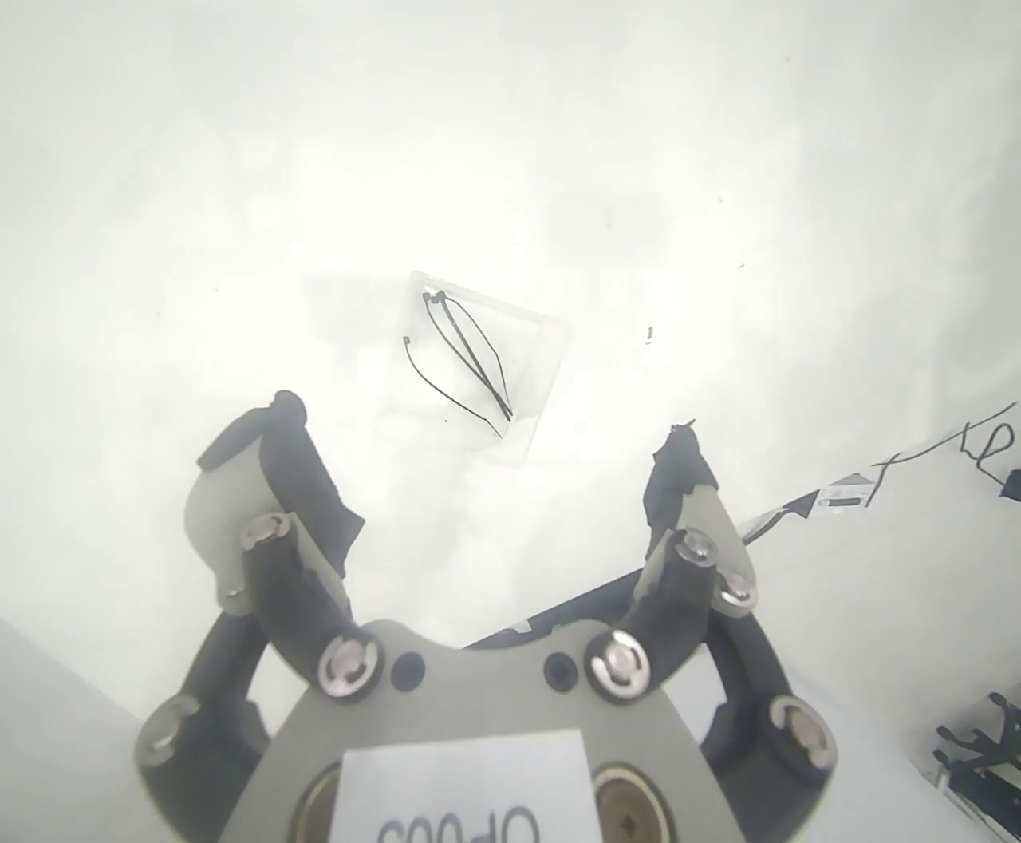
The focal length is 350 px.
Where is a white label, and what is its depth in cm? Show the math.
Position in the image: (515, 789)
Endpoints: (339, 786), (591, 786)
Size in the image = 591 - 339 = 252 px
Actual size: about 3.3 cm
Depth = focal length * actual size / size in the image = 350 * 3.3 / 252 = 4.6 cm
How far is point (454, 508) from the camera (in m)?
0.27
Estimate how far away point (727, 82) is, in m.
0.21
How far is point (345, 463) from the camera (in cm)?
24.4
